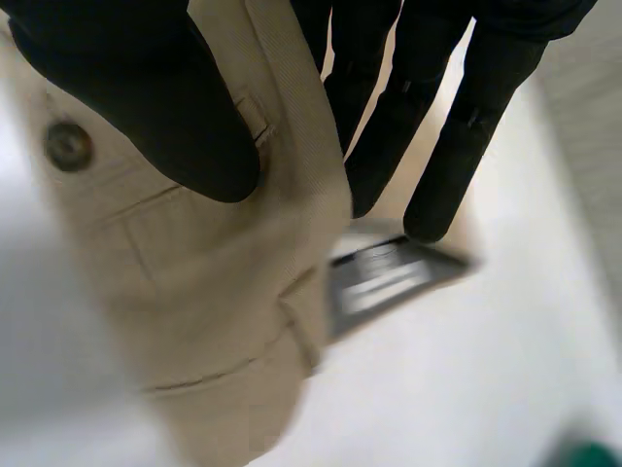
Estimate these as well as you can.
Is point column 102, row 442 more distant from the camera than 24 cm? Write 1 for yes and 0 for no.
0
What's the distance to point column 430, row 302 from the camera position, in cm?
29.3
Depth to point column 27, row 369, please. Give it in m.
0.146
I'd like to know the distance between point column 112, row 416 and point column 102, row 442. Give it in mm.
10
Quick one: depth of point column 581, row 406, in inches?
16.2
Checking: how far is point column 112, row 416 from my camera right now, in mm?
158
